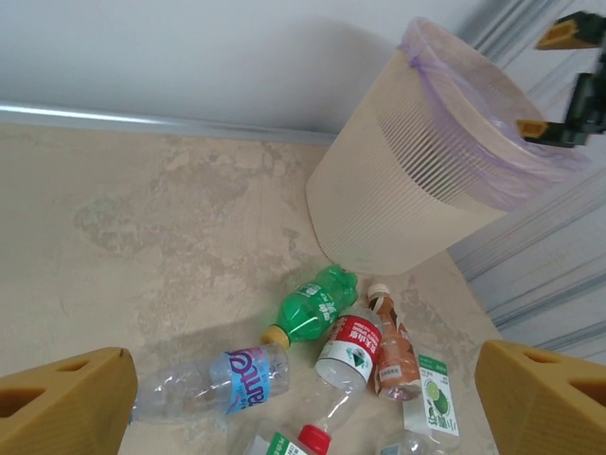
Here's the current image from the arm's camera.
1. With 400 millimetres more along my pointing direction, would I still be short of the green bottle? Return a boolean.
False
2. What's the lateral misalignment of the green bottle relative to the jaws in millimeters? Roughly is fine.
Right 10 millimetres.
